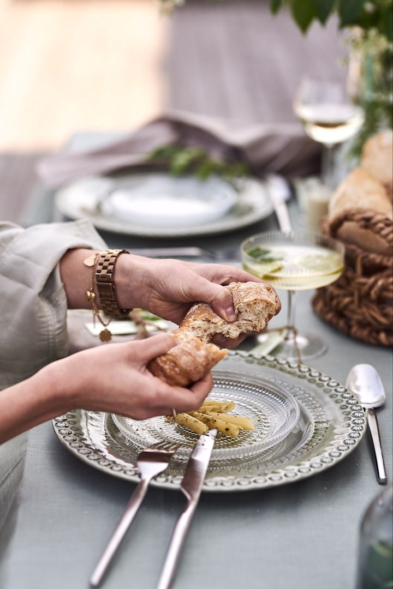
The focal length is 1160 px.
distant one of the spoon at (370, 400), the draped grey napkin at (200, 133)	draped grey napkin
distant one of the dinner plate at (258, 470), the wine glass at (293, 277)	wine glass
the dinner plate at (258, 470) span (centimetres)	24.3
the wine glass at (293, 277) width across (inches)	3.8
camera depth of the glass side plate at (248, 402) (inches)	40.5
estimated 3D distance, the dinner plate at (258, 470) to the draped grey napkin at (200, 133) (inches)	36.6
